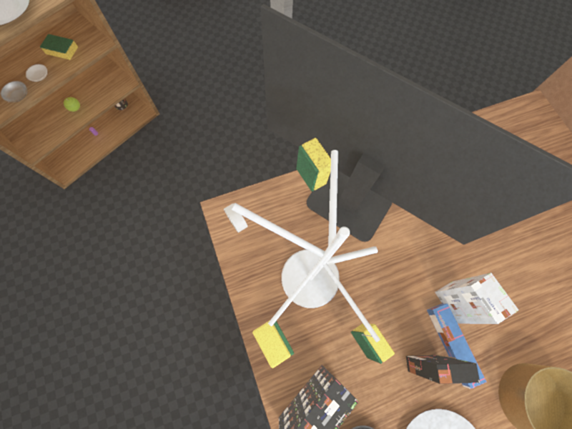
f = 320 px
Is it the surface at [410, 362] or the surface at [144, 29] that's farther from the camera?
the surface at [144, 29]
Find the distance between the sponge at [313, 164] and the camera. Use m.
0.599 meters
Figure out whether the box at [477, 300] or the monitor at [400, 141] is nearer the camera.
the monitor
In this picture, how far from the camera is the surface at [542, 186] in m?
0.505 meters
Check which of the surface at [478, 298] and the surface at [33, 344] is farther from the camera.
the surface at [33, 344]
